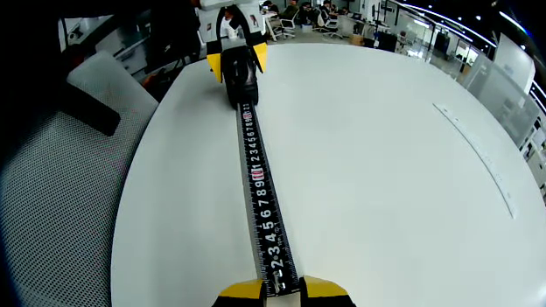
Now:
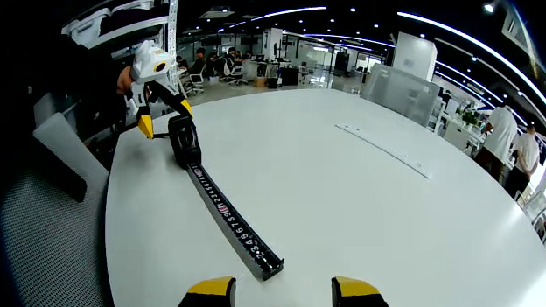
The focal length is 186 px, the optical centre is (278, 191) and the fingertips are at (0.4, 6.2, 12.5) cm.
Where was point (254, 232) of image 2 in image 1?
[279, 213]
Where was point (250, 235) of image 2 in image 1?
[273, 215]
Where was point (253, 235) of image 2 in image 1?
[276, 216]
